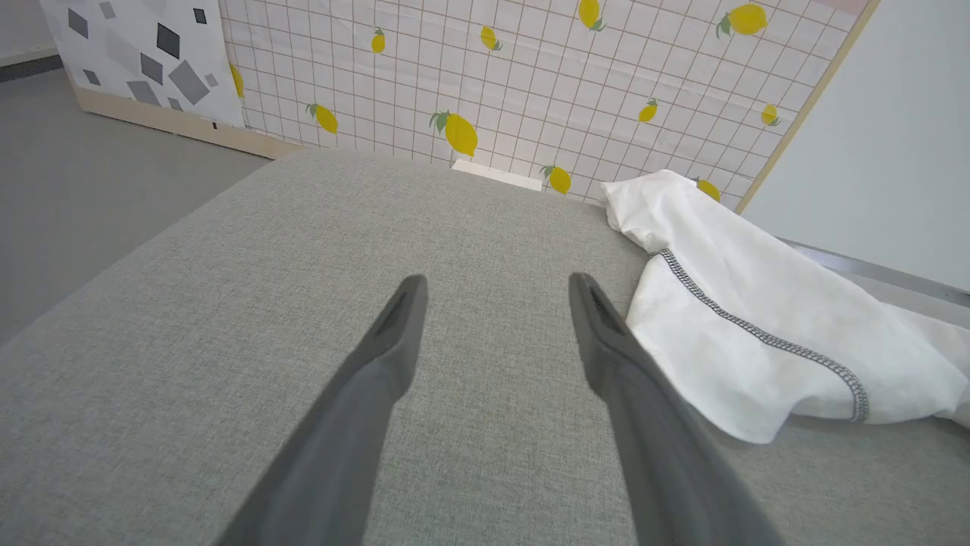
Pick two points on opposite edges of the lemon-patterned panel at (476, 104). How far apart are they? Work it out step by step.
True span ≈ 130.6 cm
Edges: (242, 104), (804, 104)
Span in the image = 804 - 242 = 562 px
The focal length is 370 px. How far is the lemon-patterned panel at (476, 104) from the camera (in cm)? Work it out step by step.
Depth = focal length * true span / span in the image = 370 * 130.6 / 562 = 86.0 cm
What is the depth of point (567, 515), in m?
0.163
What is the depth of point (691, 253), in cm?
30.8
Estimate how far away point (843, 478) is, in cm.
19.5
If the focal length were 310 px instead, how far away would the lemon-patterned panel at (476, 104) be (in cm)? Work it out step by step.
Depth = focal length * true span / span in the image = 310 * 130.6 / 562 = 72.0 cm
